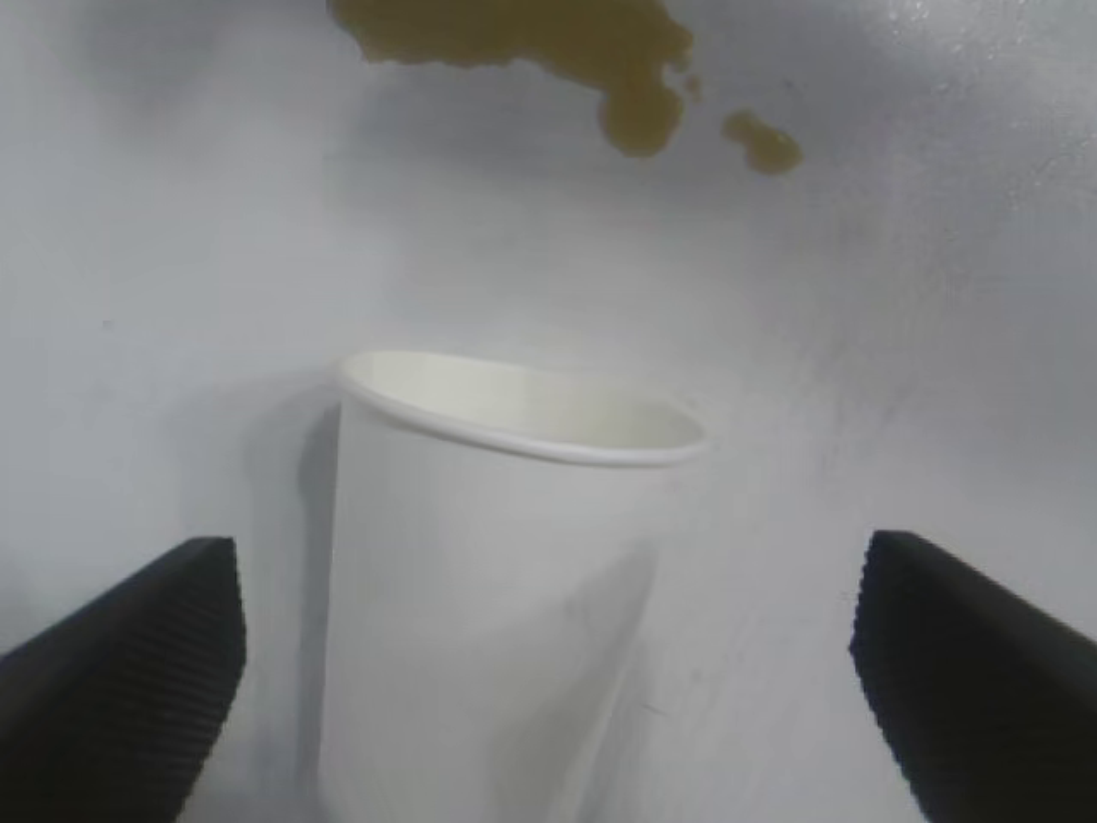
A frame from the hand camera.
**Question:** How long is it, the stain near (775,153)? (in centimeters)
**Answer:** 1.8 centimeters

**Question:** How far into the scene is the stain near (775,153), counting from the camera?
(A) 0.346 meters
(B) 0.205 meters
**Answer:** B

